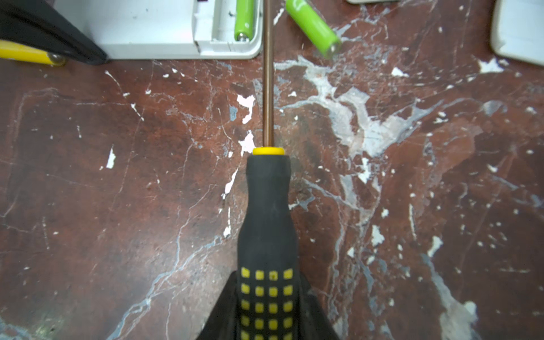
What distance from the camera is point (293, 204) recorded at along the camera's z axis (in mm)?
104

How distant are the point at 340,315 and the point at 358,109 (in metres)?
0.10

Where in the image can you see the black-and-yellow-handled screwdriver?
(268, 220)

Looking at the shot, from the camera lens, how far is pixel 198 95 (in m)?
0.12

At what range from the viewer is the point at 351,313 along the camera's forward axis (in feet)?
0.31

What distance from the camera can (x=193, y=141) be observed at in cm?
11.3

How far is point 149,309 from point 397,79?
7.15 inches

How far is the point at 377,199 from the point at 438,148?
0.04 metres

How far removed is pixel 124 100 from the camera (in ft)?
0.40

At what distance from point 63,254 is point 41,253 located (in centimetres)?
1.4

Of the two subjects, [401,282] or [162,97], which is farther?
[162,97]

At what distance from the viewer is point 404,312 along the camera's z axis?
0.305 feet

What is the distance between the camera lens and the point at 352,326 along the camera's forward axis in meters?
0.09

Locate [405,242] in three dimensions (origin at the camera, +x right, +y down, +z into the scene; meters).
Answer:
(0.072, 0.034, 0.098)

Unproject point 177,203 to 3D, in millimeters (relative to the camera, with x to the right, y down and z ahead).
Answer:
(-49, 17, 109)

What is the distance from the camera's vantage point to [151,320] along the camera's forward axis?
0.10 meters
